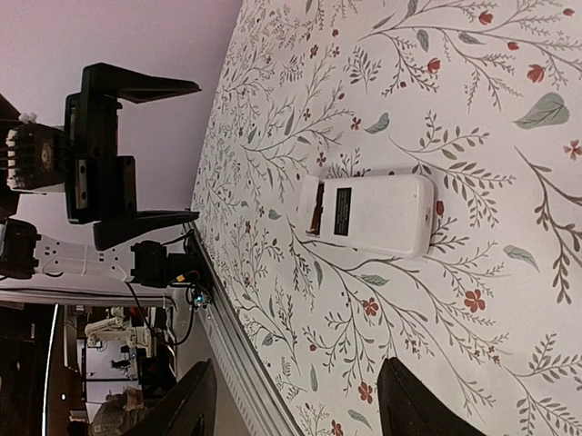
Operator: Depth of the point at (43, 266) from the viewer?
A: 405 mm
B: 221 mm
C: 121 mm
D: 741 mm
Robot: A: 405 mm
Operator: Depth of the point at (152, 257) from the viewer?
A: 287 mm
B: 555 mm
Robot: B: 555 mm
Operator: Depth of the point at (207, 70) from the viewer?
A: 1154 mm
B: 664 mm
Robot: B: 664 mm
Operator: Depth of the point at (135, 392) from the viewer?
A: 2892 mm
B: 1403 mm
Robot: A: 2892 mm
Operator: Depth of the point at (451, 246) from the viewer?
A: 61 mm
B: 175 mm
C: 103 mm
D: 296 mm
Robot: B: 175 mm
